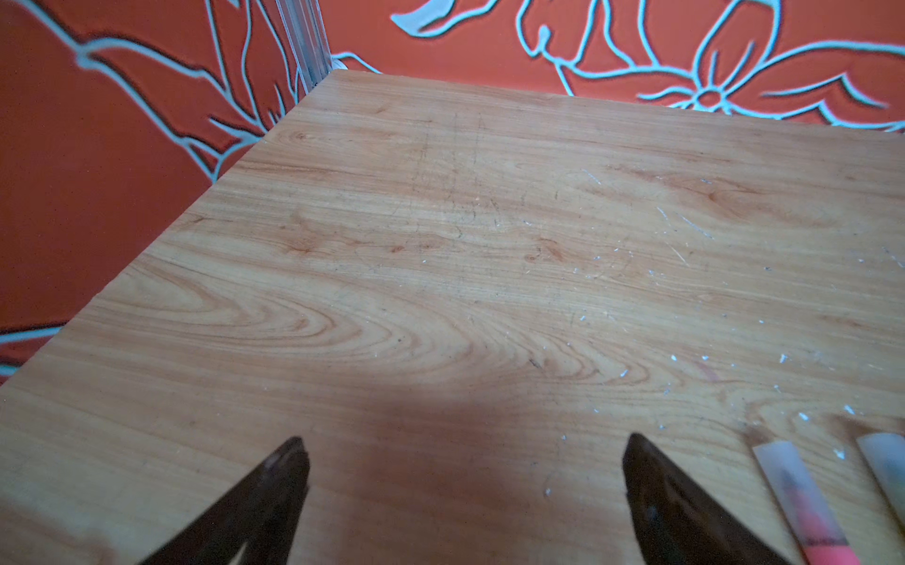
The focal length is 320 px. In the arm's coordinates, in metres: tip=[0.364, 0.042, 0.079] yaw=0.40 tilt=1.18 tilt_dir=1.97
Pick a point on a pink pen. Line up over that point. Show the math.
Pink pen: pixel (806, 509)
Where the gripper would land: (457, 493)
Gap right in the image: about 0.156 m
Gap up in the image: about -0.006 m
Image right, in the arm's axes = (cos(yaw), sin(yaw)) = (cos(0.40), sin(0.40)) = (0.921, 0.389)
Image up, in the arm's axes = (-sin(yaw), cos(yaw)) = (-0.389, 0.921)
Move = gap right * image right + gap up * image up = 0.156 * (0.921, 0.389) + (-0.006) * (-0.389, 0.921) = (0.146, 0.055) m
Goal = tip + move = (0.364, 0.042) + (0.146, 0.055) = (0.510, 0.097) m
Length of the move = sqrt(0.146^2 + 0.055^2) = 0.156 m
Lined up before the move (within 0.02 m)? 0.156 >= 0.02, so no
